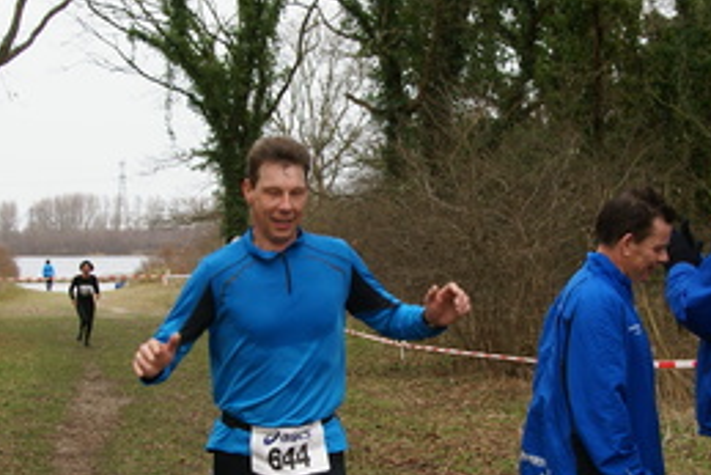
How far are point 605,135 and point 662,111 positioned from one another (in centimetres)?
109

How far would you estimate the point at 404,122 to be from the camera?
28.6 meters

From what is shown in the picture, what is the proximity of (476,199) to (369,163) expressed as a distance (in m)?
9.86

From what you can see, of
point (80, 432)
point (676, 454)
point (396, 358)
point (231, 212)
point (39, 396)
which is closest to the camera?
point (676, 454)

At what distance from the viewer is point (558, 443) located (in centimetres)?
480

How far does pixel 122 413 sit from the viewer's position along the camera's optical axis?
17250 mm

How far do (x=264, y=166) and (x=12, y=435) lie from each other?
428 inches

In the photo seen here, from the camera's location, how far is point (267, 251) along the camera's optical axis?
197 inches

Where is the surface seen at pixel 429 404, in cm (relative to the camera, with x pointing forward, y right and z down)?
(1722, 91, 206)

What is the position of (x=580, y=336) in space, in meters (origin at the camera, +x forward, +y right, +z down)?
(4.76, 0.77, 0.34)

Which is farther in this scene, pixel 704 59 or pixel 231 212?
pixel 231 212

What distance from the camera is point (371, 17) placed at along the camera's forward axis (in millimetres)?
30397

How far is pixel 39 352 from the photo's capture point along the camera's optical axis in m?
26.7

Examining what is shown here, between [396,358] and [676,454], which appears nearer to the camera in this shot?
[676,454]

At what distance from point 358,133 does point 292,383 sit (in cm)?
2922

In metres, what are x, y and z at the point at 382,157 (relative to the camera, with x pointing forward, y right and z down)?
(28.12, 0.55, -1.58)

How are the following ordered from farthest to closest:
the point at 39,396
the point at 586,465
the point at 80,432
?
the point at 39,396 → the point at 80,432 → the point at 586,465

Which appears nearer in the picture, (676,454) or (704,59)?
(676,454)

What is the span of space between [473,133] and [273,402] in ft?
58.9

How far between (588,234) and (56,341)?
14.8 m

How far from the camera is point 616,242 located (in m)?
4.93

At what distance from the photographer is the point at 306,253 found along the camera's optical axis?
5.06 metres

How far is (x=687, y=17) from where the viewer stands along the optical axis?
77.7 ft
